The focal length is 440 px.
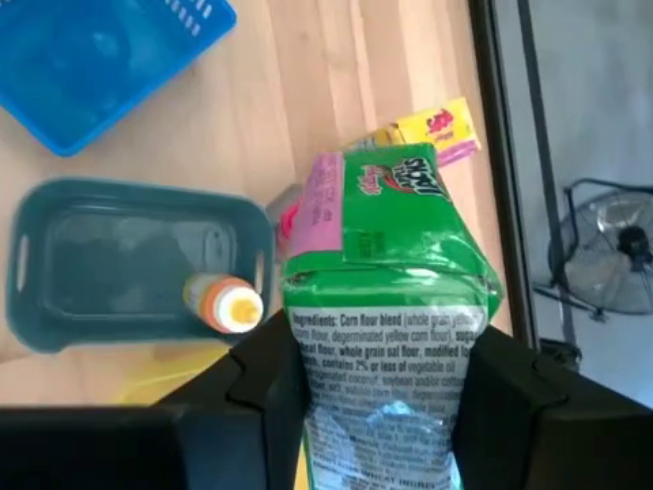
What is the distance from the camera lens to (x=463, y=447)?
8.3 cm

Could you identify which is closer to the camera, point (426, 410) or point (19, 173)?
point (426, 410)

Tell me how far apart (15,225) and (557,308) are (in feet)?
6.552

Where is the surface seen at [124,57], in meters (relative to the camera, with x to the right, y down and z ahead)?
(-0.149, -0.138, 0.325)

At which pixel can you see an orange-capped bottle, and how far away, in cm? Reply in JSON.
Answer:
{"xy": [222, 302], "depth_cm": 26.1}

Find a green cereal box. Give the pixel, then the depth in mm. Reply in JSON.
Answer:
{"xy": [388, 259], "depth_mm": 82}

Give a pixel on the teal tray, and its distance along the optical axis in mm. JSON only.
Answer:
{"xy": [104, 259], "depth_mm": 317}

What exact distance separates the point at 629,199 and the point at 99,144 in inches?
73.06

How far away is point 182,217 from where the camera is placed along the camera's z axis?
340mm

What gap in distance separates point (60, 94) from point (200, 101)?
9.7 cm

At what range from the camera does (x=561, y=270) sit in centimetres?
166.8

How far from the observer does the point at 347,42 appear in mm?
414

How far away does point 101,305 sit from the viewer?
1.034 feet

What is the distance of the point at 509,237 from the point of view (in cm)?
49.8

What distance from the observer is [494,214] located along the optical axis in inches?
19.69

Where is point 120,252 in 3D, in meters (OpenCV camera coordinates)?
(-0.150, 0.005, 0.321)

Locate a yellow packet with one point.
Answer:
(427, 135)

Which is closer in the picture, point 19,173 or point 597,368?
point 19,173

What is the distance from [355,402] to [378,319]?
2.0 cm

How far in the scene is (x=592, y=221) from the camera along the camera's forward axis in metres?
1.665

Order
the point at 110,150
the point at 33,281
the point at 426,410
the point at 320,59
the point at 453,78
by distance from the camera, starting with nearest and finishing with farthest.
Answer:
the point at 426,410 → the point at 33,281 → the point at 110,150 → the point at 320,59 → the point at 453,78
